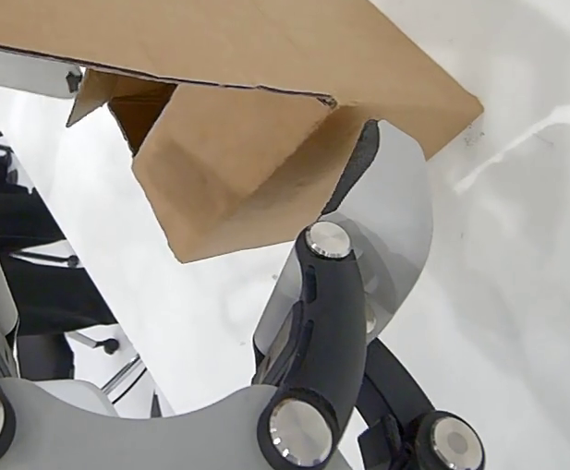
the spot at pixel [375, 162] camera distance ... 99 mm
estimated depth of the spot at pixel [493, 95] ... 160 mm
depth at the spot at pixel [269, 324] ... 94 mm
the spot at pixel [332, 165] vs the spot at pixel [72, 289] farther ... the spot at pixel [72, 289]
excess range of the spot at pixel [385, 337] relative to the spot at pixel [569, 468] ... 36 mm
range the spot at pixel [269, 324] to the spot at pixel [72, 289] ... 833 mm
